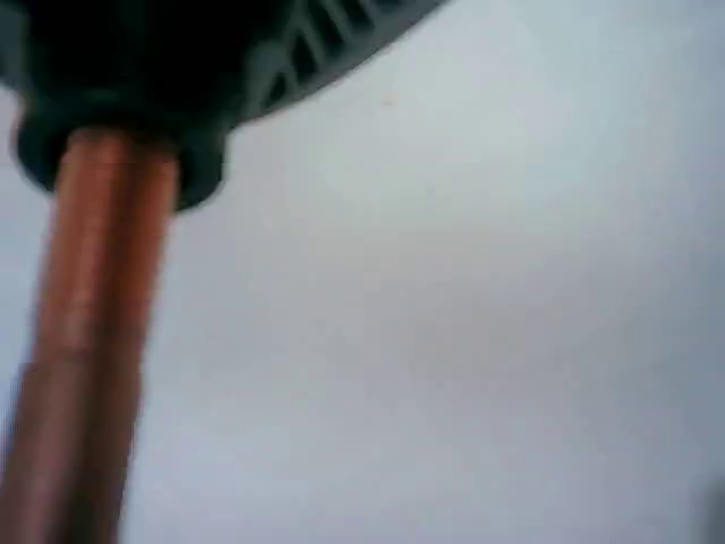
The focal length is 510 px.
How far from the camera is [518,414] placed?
8.92 inches

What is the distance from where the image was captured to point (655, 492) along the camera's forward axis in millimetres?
206

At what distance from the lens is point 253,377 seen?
0.248m

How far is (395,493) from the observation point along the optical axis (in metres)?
0.211

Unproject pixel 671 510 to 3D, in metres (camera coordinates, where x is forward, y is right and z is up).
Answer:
(0.201, 0.123, -0.097)

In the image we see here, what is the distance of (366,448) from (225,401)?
2.75 inches

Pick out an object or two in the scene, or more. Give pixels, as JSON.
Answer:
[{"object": "black sleeve", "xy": [113, 79]}]

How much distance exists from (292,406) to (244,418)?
0.023 m

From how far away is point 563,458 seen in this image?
216mm

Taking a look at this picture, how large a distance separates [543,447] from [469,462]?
3.2 centimetres

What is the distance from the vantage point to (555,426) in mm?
223

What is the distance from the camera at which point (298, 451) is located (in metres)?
0.226

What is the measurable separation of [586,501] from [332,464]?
0.103 meters

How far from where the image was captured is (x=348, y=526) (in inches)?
8.05

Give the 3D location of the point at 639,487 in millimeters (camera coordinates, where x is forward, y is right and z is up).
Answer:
(207, 114, -90)
